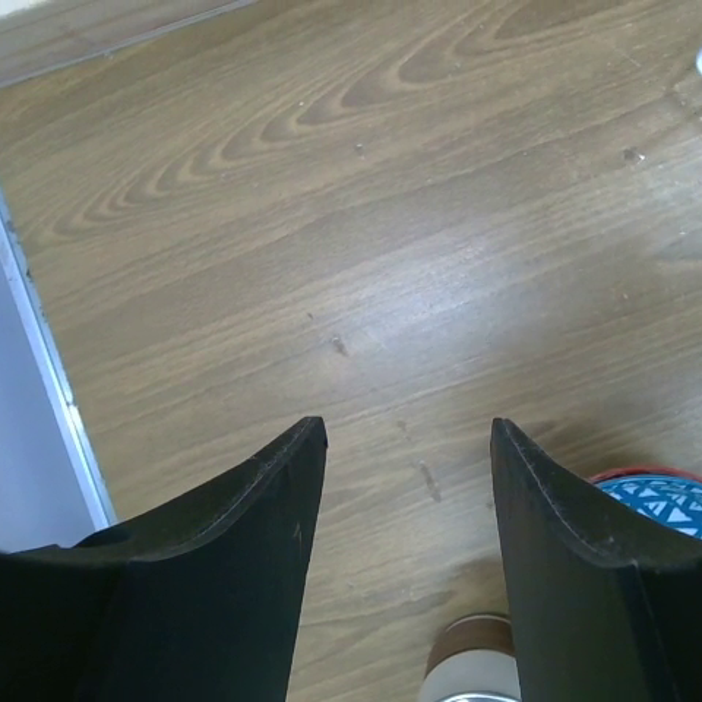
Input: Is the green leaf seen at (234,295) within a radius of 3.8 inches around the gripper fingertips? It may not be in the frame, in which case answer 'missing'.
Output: missing
